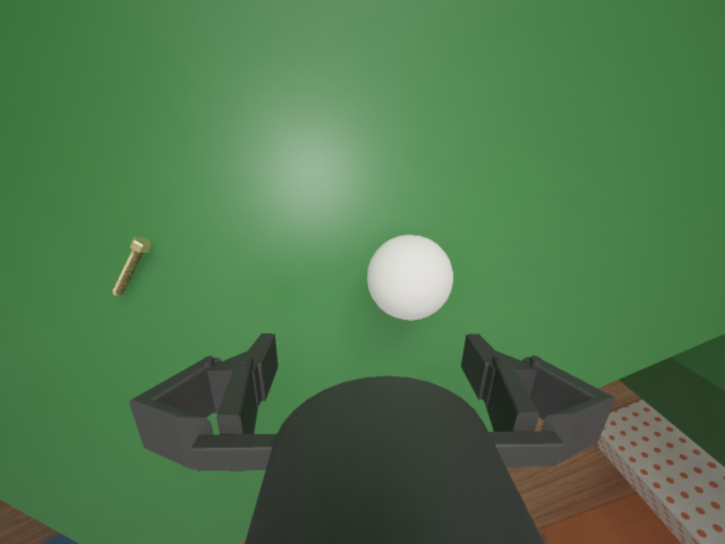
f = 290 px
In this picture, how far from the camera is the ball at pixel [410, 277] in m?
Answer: approx. 0.127 m
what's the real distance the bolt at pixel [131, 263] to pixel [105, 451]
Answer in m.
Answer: approx. 0.160 m
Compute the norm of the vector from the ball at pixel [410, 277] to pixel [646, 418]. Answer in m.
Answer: approx. 1.998 m
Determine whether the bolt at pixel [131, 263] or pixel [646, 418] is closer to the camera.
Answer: the bolt at pixel [131, 263]
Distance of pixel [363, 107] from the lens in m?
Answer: approx. 0.137 m
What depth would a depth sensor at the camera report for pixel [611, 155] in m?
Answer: approx. 0.152 m
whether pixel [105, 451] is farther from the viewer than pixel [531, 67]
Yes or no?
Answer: yes
